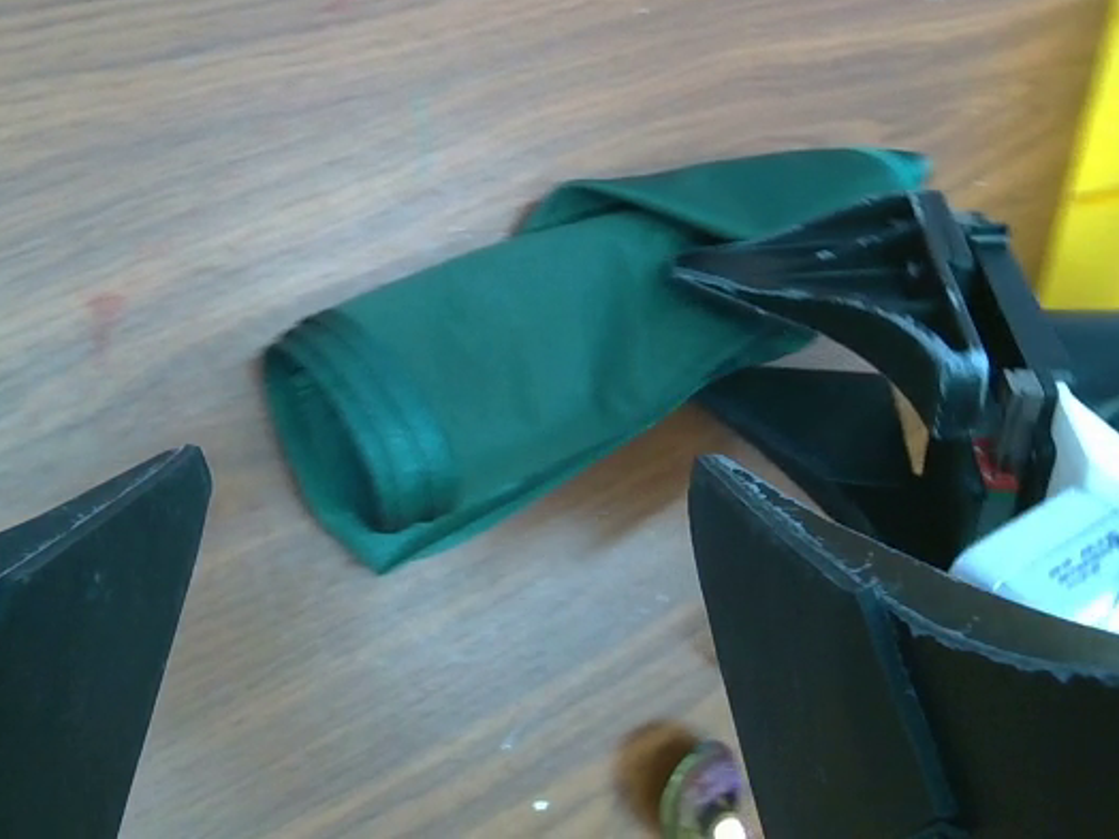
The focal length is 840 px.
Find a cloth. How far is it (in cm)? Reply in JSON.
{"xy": [440, 400], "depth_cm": 24.6}
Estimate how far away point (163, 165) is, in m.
0.27
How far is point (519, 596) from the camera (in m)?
0.30
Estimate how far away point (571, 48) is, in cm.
33.3
